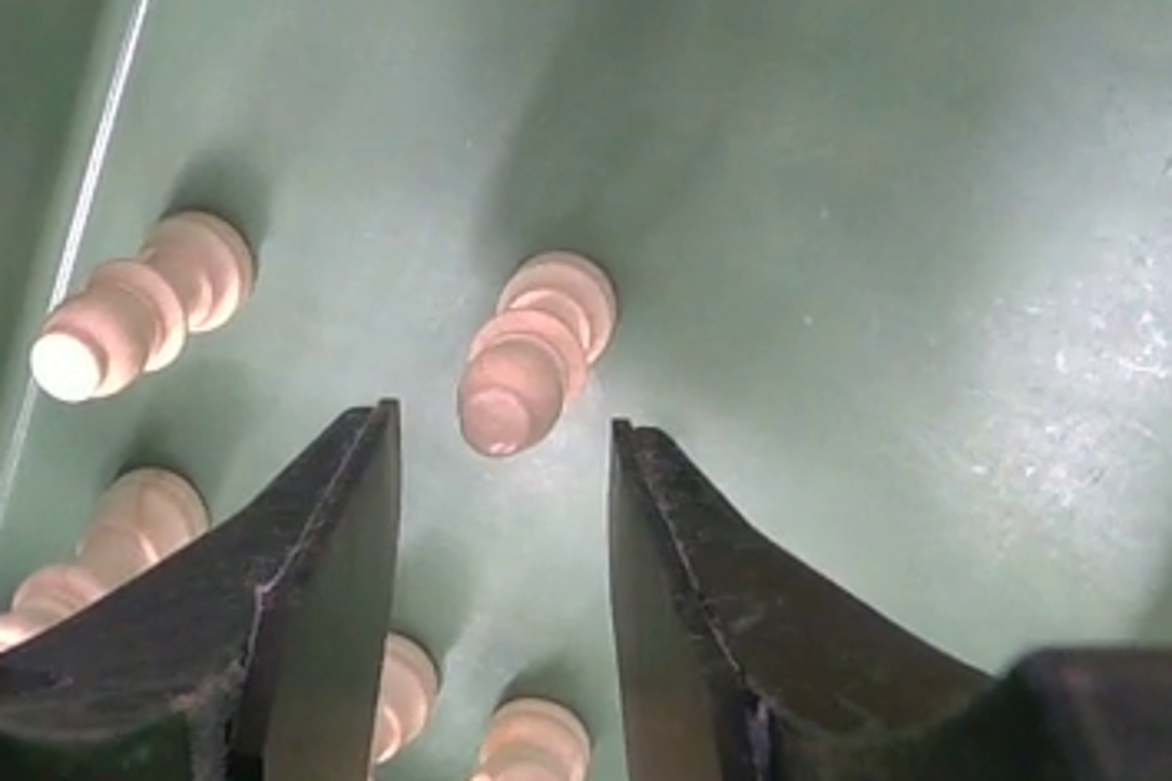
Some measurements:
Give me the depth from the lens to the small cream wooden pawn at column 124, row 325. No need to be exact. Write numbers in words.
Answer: sixteen centimetres
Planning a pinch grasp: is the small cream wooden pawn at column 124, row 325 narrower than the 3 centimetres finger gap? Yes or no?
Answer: yes
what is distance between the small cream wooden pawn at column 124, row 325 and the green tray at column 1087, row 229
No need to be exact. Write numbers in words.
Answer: twelve centimetres
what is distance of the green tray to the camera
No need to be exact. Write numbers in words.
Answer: sixteen centimetres
